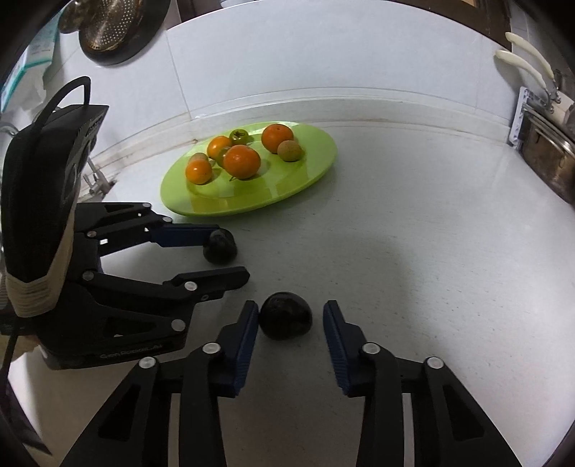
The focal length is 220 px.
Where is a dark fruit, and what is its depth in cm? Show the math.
Pixel: (284, 315)
Edge pixels: (278, 292), (290, 338)
Span in pixels = √((290 - 278)² + (338 - 292)²) = 48 px
True span ≈ 2.6 cm
Distance = focal length · true span / span in pixels = 220 · 2.6 / 48 = 11.9 cm
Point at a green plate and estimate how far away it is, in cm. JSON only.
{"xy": [278, 179], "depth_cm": 22.4}
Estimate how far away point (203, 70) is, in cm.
26.8
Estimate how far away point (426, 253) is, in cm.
15.2
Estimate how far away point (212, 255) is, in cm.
15.7
